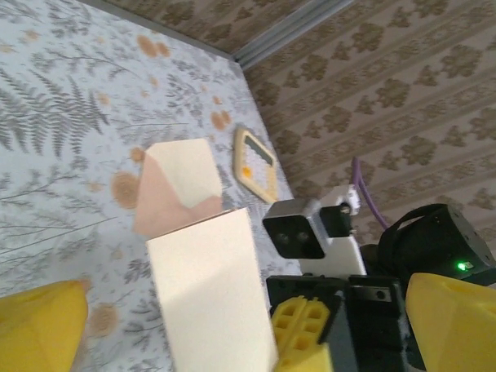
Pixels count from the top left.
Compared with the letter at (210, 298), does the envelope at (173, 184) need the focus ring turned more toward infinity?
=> yes
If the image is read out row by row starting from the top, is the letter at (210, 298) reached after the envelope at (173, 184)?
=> yes
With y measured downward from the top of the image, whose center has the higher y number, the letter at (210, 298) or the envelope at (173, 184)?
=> the letter
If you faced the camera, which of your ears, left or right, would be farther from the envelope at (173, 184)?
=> left
